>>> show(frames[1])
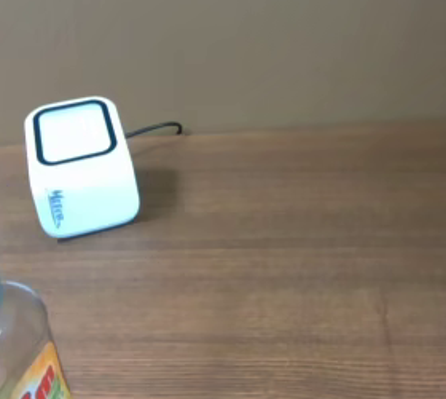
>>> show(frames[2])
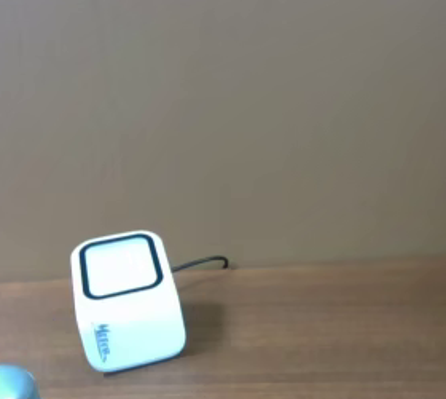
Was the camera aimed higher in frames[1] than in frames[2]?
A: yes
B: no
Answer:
B
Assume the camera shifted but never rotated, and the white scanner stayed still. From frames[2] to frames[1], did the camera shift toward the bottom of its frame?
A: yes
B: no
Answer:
A
